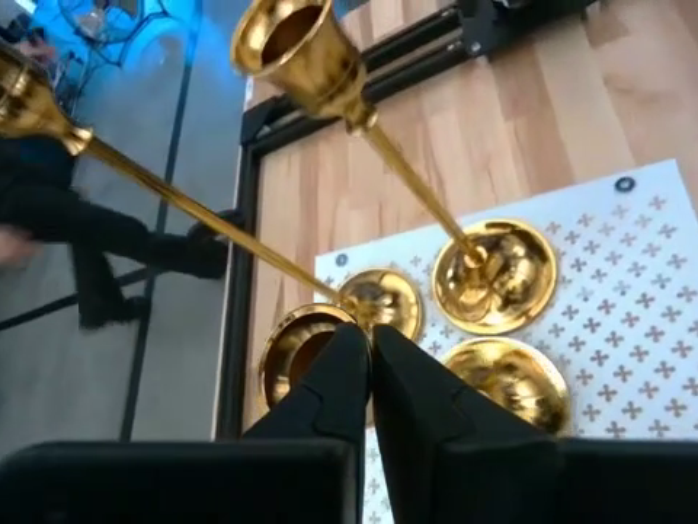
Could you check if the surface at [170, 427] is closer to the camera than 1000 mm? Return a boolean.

false

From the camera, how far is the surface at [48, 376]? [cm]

roughly 232.8 cm

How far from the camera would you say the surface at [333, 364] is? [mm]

roughly 82 mm

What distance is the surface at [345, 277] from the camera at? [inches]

roughly 12.7 in

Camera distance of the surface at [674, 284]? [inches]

roughly 8.9 in

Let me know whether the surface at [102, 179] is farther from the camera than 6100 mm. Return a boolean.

false

